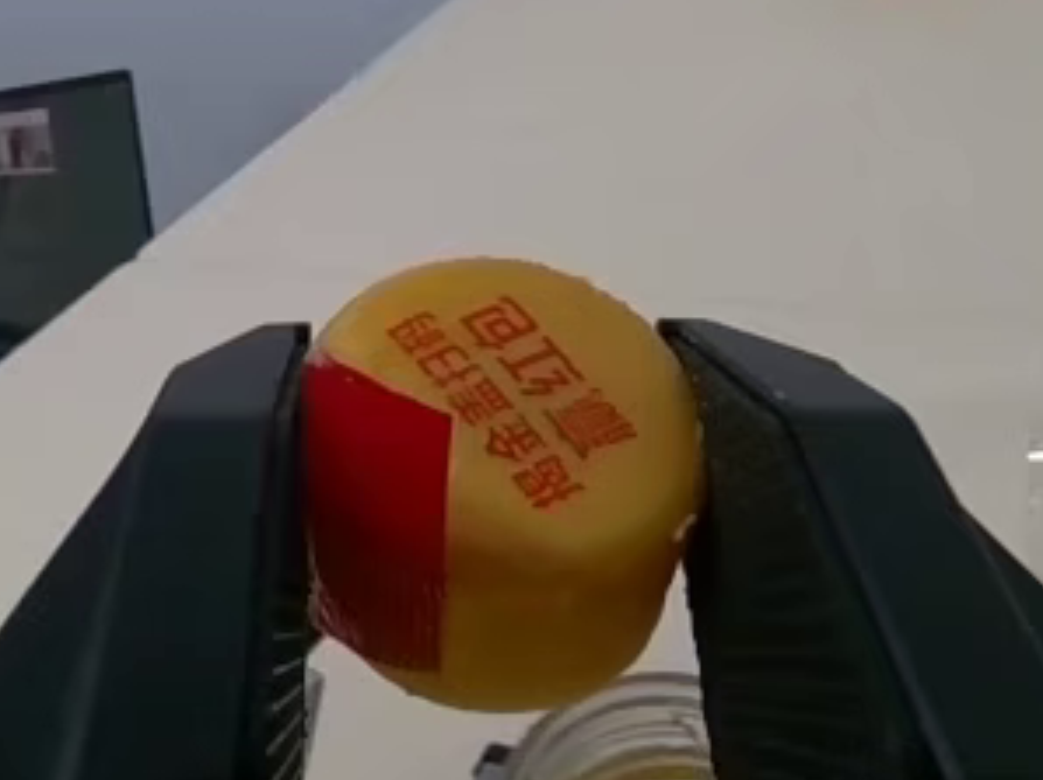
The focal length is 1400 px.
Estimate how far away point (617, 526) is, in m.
0.082
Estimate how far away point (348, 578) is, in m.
0.088
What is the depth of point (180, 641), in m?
0.064
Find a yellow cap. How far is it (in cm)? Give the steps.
Position in the image: (498, 473)
Endpoints: (504, 260), (504, 711)
Size in pixels = 711 - 260 = 451 px
True size ~ 2.9 cm
Distance = focal length * true size / size in pixels = 1400 * 2.9 / 451 = 9.0 cm
